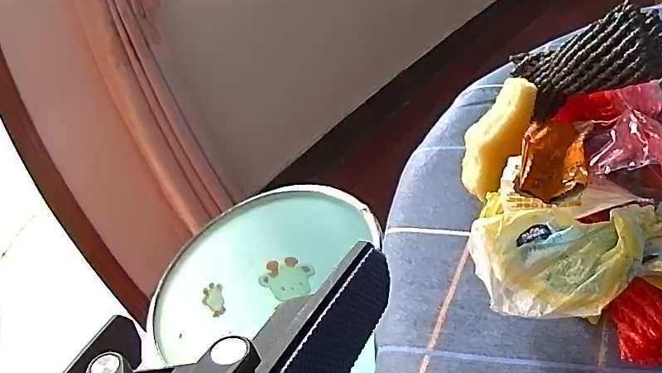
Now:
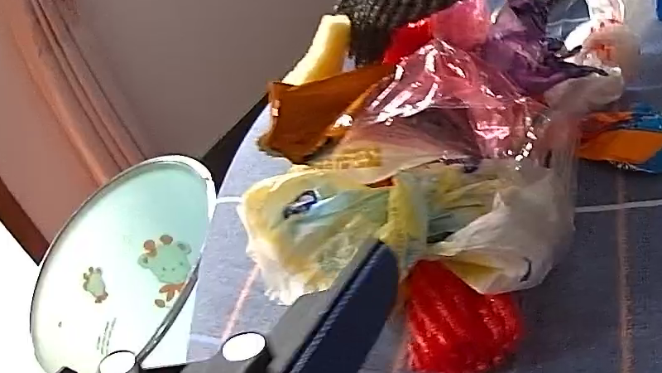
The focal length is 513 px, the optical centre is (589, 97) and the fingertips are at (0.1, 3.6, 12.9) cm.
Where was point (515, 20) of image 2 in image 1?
out of view
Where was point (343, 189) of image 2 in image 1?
[566, 223]
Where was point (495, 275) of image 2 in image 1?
out of view
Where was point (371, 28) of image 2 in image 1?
[559, 93]
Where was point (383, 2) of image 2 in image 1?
[577, 74]
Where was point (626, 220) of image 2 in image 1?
out of view
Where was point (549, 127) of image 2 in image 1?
out of view
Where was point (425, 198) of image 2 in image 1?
[640, 230]
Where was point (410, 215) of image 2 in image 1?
[633, 242]
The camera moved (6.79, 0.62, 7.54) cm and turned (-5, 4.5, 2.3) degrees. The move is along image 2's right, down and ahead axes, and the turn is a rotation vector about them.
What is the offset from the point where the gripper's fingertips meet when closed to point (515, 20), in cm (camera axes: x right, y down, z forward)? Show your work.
Match in image 1: out of view, so can't triangulate
Depth ≈ 22.5 cm
Right of the camera = (x − centre x) × depth / focal length = (515 − 589) × 22.5 / 513 = -3.2 cm
Down from the camera = (y − centre y) × depth / focal length = (20 − 97) × 22.5 / 513 = -3.4 cm
Offset = (right, down, depth) − fingertips = (-3.2, -3.4, 22.5) − (0.1, 3.6, 12.9) = (-3.3, -7.0, 9.6) cm
Would closing now pinch that exact spot? no
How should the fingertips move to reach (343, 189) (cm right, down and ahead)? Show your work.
Match in image 1: (566, 223)
Lens distortion: too large to triangulate
Depth ≈ 18.6 cm
Right of the camera ≈ -9.8 cm
Down from the camera ≈ 3.7 cm
Offset = (right, down, depth) − fingertips = (-9.8, 3.7, 18.6) − (0.1, 3.6, 12.9) = (-9.9, 0.1, 5.7) cm
Would closing now pinch that exact spot? no
